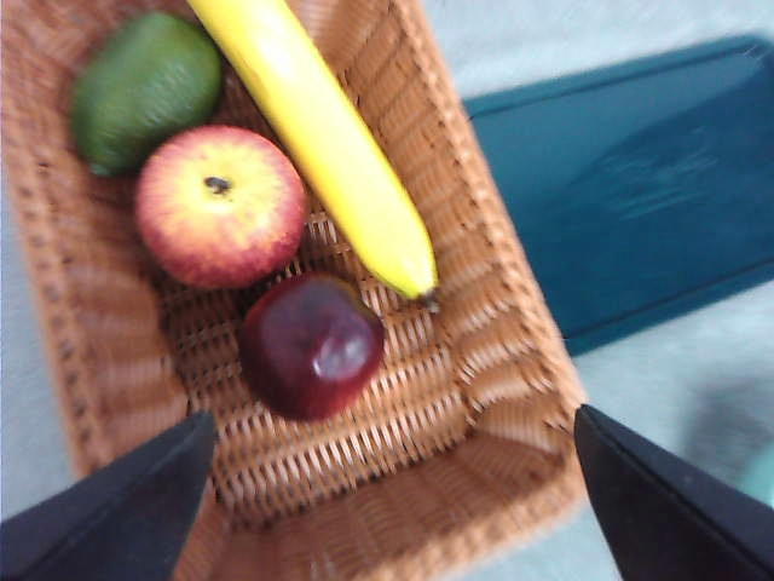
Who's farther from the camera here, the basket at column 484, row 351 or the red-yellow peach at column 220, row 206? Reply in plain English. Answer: Farther: the basket
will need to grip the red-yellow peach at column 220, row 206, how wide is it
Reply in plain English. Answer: About 0.068 metres across.
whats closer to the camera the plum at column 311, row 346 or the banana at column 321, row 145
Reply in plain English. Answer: The plum, I think.
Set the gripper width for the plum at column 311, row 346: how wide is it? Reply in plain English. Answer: 0.060 metres or so.
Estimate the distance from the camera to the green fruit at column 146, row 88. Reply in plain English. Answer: Depth: 0.243 metres.
